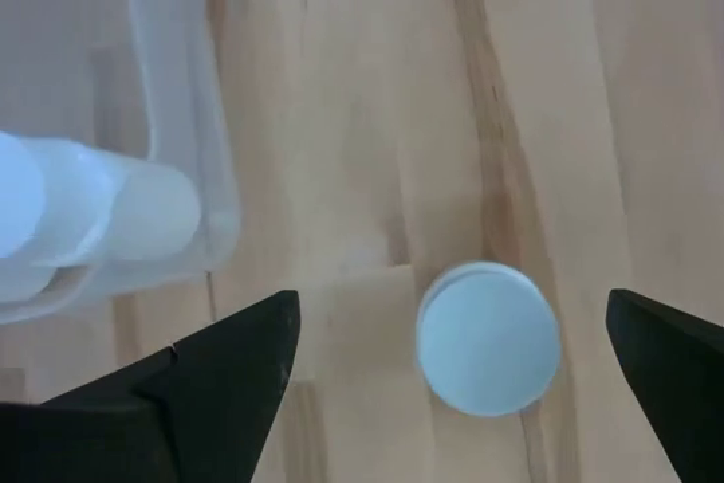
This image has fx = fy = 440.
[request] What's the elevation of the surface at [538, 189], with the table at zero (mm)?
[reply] 0 mm
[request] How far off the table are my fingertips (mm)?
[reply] 69 mm
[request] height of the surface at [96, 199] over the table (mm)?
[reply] 58 mm
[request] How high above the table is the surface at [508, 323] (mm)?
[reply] 71 mm
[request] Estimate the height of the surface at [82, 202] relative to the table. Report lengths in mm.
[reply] 61 mm
